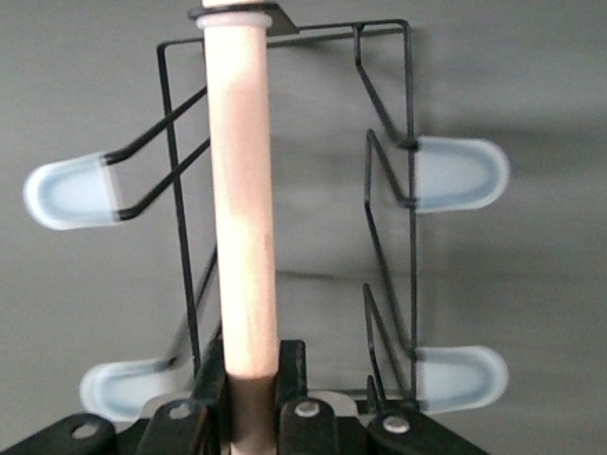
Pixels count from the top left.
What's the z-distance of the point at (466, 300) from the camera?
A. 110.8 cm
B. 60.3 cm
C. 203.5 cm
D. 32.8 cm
D.

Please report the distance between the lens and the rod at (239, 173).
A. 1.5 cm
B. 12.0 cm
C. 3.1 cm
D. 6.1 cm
B.

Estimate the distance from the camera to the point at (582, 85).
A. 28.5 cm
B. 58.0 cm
A.

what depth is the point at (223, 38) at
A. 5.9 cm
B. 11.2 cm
B.

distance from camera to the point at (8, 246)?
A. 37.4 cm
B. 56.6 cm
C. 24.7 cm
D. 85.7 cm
A.

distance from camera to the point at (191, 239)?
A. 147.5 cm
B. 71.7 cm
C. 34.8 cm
C.

